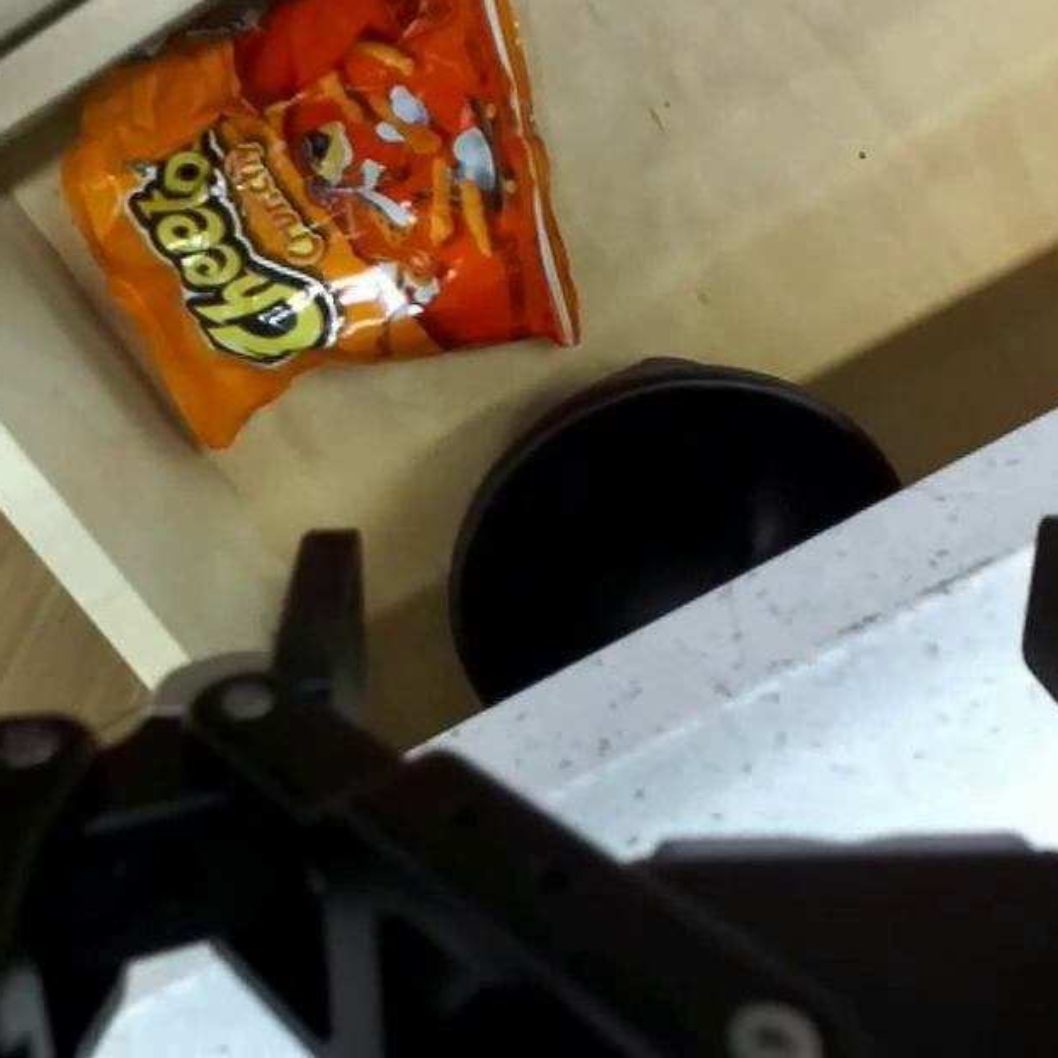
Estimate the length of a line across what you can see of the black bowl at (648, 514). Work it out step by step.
Physical span ≈ 10.5 cm
Edges: (449, 594), (815, 401)
Span in pixels = √((815 - 449)² + (594 - 401)²) = 414 px
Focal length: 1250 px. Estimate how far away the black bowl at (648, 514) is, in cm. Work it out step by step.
Distance = focal length · physical span / span in pixels = 1250 · 10.5 / 414 = 31.7 cm
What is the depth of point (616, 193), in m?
0.344
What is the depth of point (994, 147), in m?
0.345
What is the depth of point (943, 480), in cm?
24.8
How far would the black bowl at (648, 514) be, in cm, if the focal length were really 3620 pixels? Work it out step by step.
Distance = focal length · physical span / span in pixels = 3620 · 10.5 / 414 = 91.8 cm
